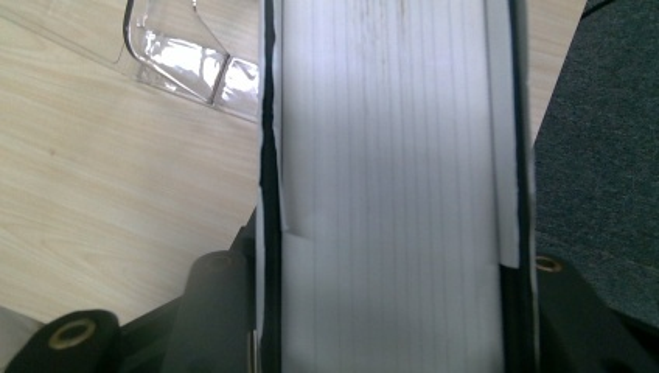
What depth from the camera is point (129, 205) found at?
29.9 centimetres

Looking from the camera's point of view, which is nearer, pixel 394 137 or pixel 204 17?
pixel 394 137

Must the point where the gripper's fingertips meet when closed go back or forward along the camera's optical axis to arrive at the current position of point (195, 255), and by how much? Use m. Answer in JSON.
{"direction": "forward", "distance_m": 0.183}

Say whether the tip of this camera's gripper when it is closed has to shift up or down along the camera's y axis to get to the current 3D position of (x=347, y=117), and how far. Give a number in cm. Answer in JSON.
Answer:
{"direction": "up", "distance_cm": 1.9}

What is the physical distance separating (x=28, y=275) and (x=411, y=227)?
387 millimetres

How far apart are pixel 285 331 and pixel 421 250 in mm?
30

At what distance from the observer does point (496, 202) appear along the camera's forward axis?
2.42 inches

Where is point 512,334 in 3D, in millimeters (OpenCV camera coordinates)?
(33, 27, 61)

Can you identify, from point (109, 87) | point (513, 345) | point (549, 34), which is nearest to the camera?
point (513, 345)

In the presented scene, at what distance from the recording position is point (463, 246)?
6.2 cm

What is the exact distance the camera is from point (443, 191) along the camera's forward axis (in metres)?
0.062

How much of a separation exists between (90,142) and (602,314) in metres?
0.361

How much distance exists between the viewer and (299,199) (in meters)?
0.064

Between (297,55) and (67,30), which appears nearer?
(297,55)

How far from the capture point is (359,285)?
63 millimetres

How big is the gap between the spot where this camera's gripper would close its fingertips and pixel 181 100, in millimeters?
241

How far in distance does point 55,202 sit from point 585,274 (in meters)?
1.146

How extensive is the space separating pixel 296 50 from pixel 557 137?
105.5 centimetres

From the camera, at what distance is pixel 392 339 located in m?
0.062

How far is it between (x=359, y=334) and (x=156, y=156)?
0.287 meters

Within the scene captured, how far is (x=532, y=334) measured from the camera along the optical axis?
59mm

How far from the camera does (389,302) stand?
0.062 meters

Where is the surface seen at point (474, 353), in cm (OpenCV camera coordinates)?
(2.7, 3.1, 6.2)

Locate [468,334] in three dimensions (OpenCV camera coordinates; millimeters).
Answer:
(26, 27, 62)

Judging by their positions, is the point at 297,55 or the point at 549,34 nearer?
the point at 297,55

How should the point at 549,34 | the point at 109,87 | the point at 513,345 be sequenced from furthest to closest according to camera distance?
the point at 109,87 → the point at 549,34 → the point at 513,345

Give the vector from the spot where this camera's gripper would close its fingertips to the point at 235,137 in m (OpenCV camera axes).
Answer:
(-0.089, -0.048, 0.178)
